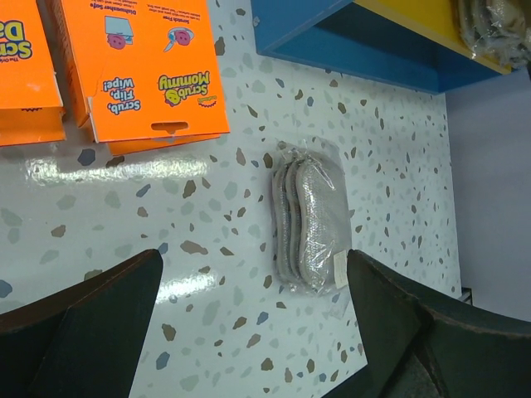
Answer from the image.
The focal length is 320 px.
- remaining stroke from the fingertips to the orange sponge box at (144,79): 127 mm
- range to the orange pack at (30,97): 176 mm
- measured fingertip distance to the yellow board at (432,18): 390 mm
